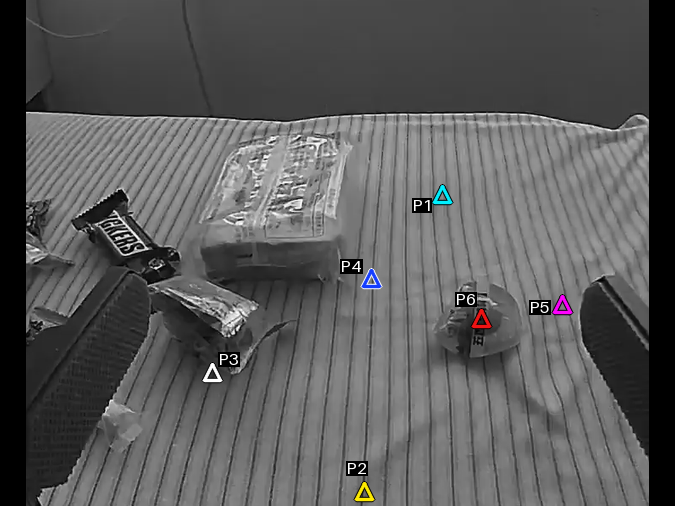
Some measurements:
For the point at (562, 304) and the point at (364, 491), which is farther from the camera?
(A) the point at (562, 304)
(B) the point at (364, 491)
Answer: A
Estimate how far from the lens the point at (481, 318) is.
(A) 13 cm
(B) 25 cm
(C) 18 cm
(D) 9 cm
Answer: B
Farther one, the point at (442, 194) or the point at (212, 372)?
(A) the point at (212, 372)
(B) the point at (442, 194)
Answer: B
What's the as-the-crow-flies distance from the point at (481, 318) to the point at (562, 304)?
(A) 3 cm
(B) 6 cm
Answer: B
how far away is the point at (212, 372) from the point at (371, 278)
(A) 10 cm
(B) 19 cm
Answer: A
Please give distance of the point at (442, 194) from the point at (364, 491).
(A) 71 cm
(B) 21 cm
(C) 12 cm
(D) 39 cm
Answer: B
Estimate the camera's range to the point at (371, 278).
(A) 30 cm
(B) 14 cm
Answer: A
